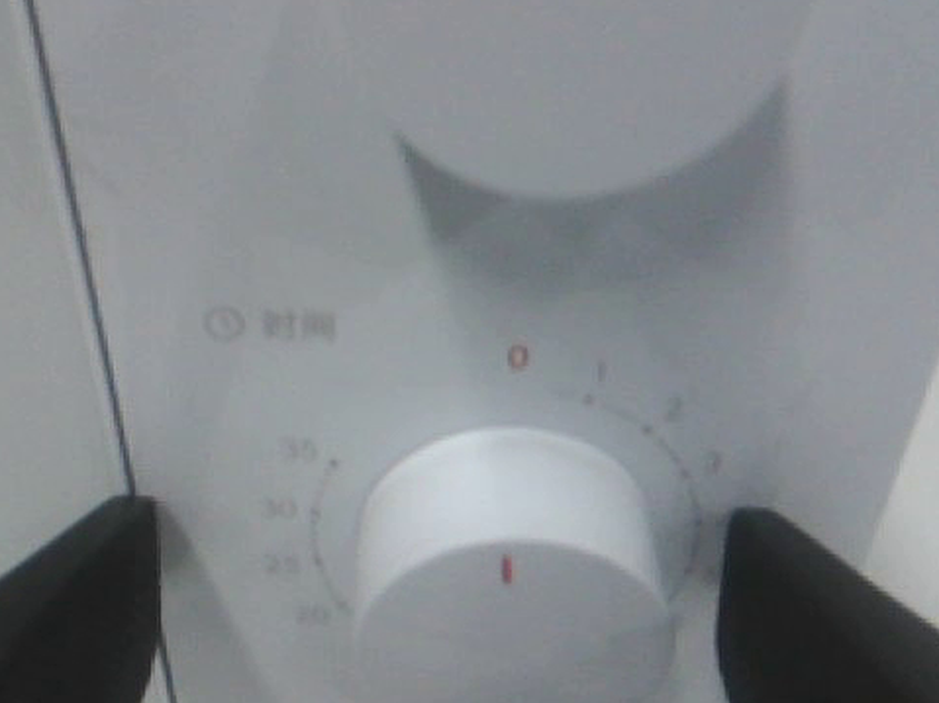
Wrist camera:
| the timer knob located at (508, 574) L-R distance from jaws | 0.6 centimetres to the right |
